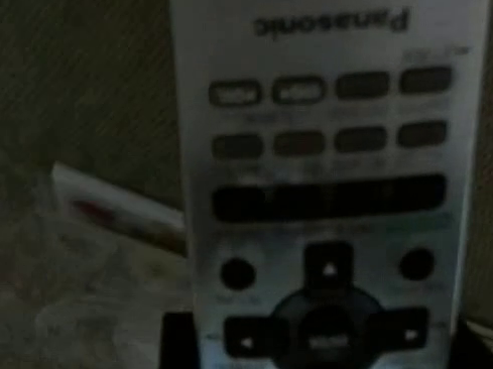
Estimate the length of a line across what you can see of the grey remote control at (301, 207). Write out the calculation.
Actual size ≈ 5.1 cm
Opposite edges: (186, 207), (467, 207)
Apparent size = 467 - 186 = 281 px
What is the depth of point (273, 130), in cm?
12.9
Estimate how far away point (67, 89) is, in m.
0.28
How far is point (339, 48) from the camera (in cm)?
12.3
